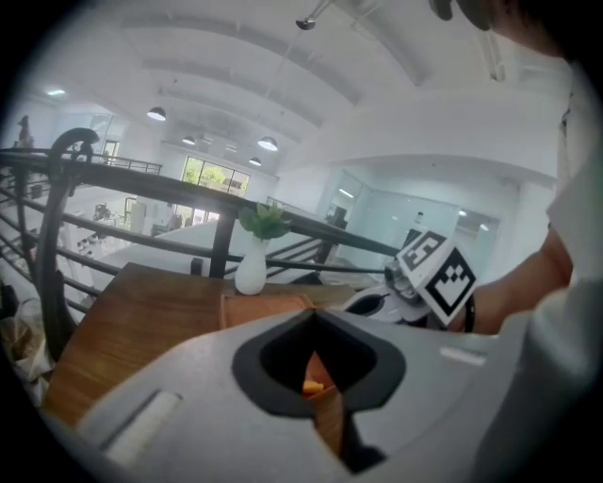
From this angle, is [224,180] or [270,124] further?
[224,180]

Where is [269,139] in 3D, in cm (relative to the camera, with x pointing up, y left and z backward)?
(250.5, 95.9, -304.7)

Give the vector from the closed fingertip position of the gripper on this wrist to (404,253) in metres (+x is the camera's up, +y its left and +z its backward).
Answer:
(0.035, -0.122, -0.062)

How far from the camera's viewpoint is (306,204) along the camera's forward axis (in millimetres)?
3790

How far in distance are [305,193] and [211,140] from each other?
4.43 metres

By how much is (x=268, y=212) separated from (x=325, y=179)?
3.26m

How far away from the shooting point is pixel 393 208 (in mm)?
3517

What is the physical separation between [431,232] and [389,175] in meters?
4.45

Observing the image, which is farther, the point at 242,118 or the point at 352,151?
the point at 242,118

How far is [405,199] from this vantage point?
3.25 meters

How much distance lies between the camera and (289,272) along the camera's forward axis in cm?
251.5

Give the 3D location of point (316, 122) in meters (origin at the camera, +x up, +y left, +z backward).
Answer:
(3.406, -0.216, -3.430)

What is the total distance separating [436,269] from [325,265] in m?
0.72

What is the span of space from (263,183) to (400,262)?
6.66 meters

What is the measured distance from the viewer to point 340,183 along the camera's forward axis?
11.814 feet

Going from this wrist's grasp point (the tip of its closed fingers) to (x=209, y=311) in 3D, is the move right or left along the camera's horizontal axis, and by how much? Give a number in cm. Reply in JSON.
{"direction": "left", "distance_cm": 27.1}

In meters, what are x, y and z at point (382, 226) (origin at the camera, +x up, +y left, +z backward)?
(0.363, -2.057, -3.682)

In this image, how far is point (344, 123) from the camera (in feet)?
8.68

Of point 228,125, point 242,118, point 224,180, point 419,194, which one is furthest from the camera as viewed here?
point 224,180

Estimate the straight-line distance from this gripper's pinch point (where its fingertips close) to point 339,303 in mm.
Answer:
554

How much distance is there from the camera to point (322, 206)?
3432mm

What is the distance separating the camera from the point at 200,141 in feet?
13.72

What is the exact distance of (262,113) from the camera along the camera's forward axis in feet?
11.28

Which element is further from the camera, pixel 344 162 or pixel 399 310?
pixel 344 162

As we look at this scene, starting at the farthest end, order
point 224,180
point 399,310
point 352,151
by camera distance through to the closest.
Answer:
point 224,180 → point 352,151 → point 399,310

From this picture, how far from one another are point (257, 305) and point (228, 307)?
0.239 ft

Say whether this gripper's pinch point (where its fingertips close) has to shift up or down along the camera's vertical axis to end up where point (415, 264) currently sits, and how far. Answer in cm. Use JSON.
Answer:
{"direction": "up", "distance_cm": 2.6}
